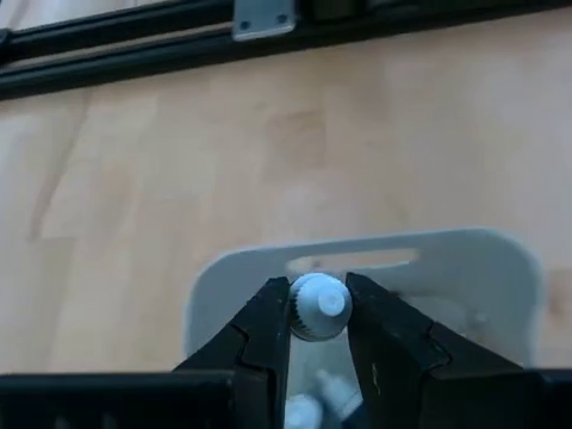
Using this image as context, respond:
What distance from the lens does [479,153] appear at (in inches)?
9.68

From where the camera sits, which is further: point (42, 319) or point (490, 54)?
point (490, 54)

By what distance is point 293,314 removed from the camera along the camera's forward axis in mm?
95

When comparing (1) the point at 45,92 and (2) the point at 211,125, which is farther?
(1) the point at 45,92

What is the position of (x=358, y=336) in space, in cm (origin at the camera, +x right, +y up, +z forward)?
(1.7, -2.9, 9.1)

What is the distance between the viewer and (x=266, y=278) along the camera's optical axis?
16.6 centimetres

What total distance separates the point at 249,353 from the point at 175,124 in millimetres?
272

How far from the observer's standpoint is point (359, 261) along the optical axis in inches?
7.97

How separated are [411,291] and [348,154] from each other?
0.106 meters

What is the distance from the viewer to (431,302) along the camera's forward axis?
0.648ft

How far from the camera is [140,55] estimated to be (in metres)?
0.323

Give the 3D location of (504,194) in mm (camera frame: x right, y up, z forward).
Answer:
(130, 12, 231)

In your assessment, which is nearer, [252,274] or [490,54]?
[252,274]

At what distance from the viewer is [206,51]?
31.5 cm

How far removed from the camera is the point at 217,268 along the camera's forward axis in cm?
16.0

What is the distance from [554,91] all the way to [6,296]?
1.309ft

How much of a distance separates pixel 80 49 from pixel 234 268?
31.2 cm
